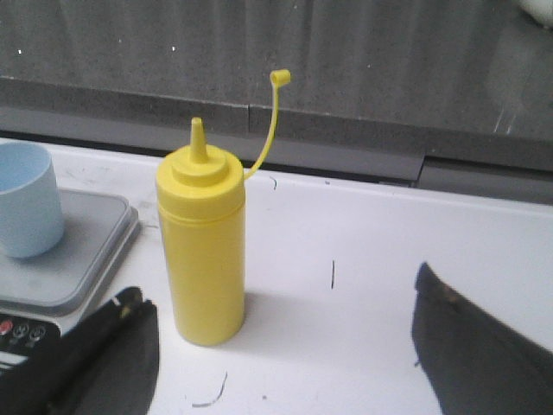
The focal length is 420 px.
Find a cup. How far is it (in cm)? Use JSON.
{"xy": [31, 216], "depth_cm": 35.8}
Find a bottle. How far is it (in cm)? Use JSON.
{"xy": [200, 177], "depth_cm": 27.5}
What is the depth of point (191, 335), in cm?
36.3
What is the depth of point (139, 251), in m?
0.452
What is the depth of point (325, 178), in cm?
57.3
